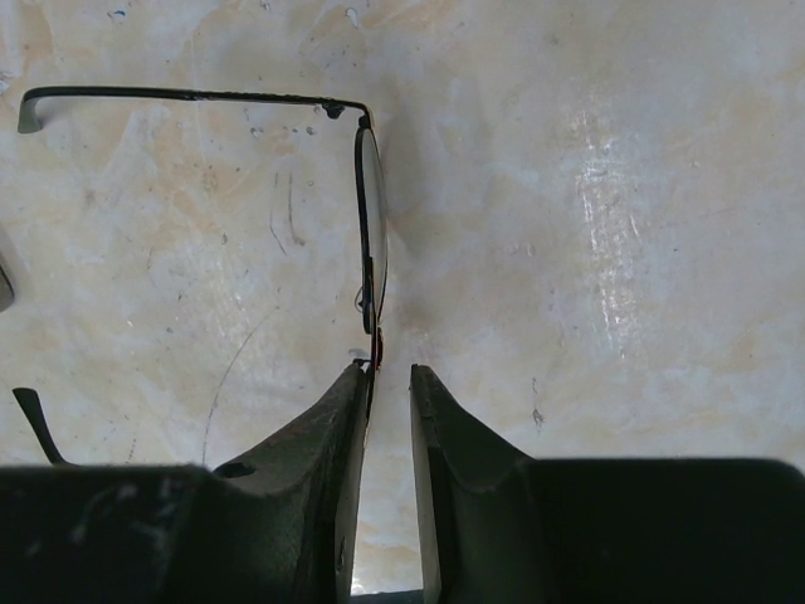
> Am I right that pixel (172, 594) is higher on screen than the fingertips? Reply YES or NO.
NO.
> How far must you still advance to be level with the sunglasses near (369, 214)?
6.3 cm.
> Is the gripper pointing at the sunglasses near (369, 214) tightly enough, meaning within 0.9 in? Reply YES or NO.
YES.
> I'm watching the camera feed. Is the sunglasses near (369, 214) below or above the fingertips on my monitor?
Above.
